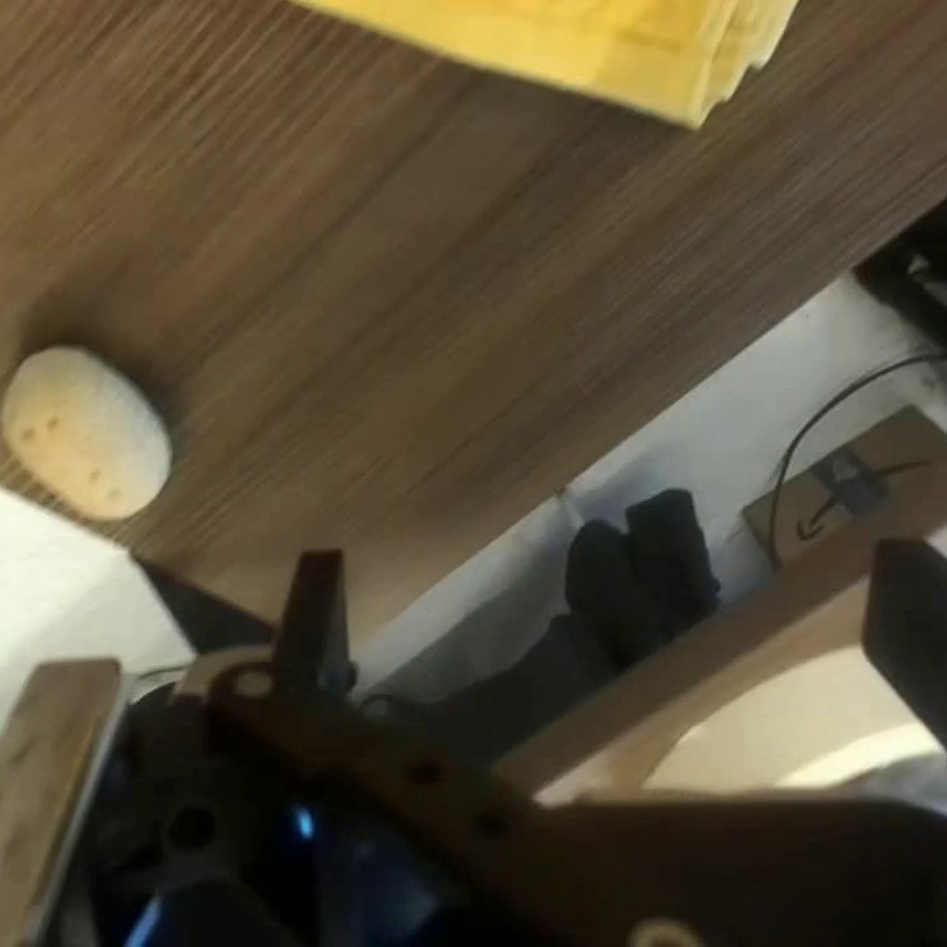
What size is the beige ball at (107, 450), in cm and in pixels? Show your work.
Actual span ≈ 5.0 cm
Edges: (14, 378), (159, 490)
Span in the image = √((159 - 14)² + (490 - 378)²) = 183 px
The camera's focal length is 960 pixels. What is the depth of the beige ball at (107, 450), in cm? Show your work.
Distance = focal length · actual span / span in the image = 960 · 5.0 / 183 = 26.2 cm
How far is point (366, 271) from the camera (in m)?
0.29
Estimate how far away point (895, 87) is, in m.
0.29
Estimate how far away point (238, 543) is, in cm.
34.8
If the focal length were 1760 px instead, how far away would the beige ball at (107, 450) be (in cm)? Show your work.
Distance = focal length · actual span / span in the image = 1760 · 5.0 / 183 = 48.1 cm
